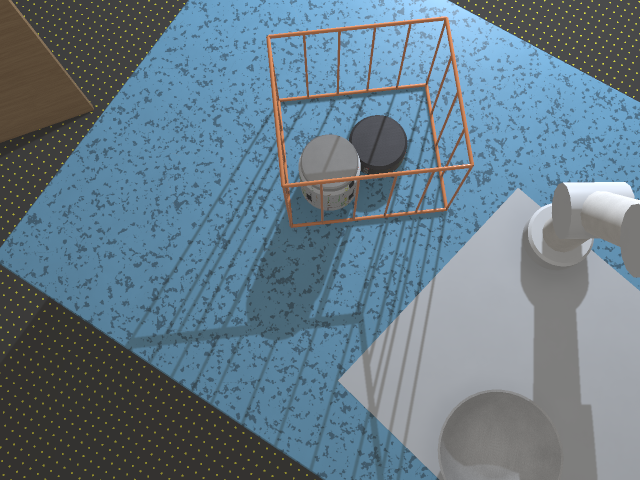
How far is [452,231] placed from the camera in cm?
97.6

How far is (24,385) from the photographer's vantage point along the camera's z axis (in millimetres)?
1554

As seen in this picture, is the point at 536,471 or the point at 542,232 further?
the point at 542,232

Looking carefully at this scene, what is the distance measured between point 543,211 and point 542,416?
10.98 inches

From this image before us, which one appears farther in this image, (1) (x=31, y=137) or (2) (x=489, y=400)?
(1) (x=31, y=137)

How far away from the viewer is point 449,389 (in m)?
0.921

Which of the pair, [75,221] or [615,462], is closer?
[615,462]

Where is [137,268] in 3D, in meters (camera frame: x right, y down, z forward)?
(-0.262, 0.041, 0.968)

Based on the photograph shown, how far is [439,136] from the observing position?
0.968 metres

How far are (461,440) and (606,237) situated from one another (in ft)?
1.112

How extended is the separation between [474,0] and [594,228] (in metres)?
1.202

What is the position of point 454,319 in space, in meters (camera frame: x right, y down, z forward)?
(0.188, 0.111, 0.944)

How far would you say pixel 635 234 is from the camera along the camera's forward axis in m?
0.631

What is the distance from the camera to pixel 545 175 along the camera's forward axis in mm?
995

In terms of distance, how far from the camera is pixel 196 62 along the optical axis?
3.434 ft

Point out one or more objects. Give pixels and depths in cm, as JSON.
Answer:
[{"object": "bowl", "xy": [499, 440], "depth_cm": 90.0}, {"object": "jar", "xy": [329, 164], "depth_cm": 90.1}]

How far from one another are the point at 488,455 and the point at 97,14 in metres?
1.496

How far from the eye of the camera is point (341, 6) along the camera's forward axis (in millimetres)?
1067
